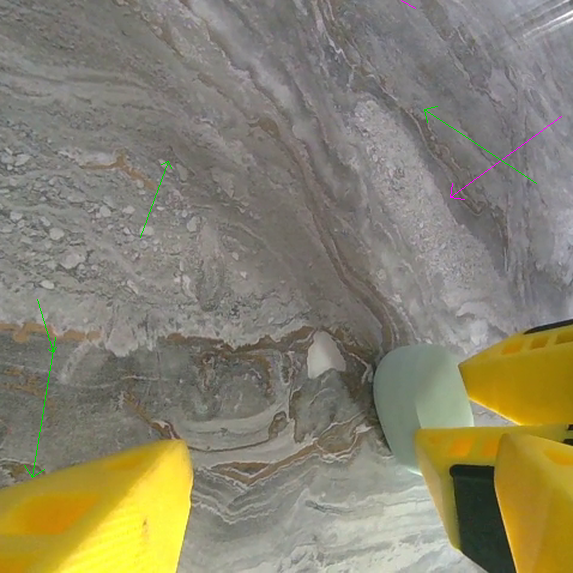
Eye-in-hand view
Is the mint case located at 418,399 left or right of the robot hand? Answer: right
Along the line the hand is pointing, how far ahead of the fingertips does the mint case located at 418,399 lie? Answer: around 9 centimeters
